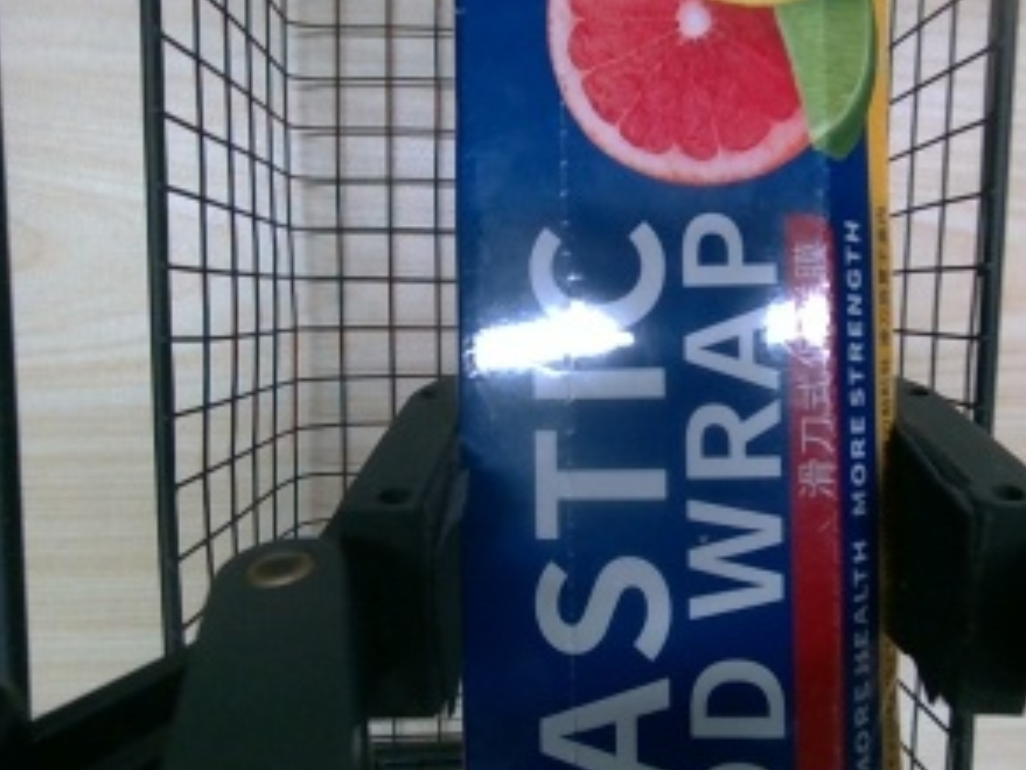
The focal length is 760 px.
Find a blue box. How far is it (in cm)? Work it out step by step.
Pixel: (667, 397)
Opposite edges: (460, 381), (891, 381)
Size in pixels = 891 - 460 = 431 px
True size ≈ 4.3 cm
Depth = focal length · true size / size in pixels = 760 · 4.3 / 431 = 7.6 cm
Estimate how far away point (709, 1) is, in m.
0.076
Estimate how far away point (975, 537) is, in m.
0.067
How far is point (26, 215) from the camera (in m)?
0.192
